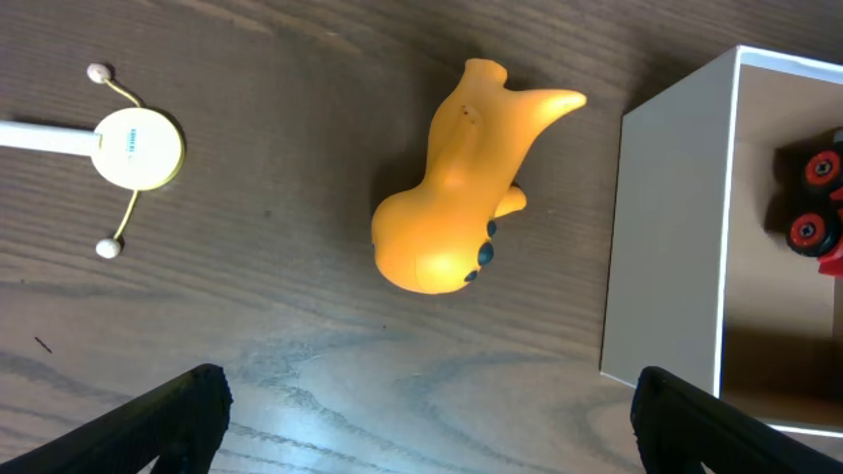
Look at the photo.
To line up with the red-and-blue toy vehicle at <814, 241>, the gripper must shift right.
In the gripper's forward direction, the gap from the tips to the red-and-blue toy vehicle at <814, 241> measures 7.3 inches.
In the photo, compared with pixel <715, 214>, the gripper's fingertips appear lower.
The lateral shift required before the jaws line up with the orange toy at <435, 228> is 0.2 inches right.
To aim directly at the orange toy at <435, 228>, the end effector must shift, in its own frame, down.
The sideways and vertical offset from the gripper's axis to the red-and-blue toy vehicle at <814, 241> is 10.3 inches right and 2.2 inches down.
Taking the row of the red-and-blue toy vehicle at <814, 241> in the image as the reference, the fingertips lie below it.
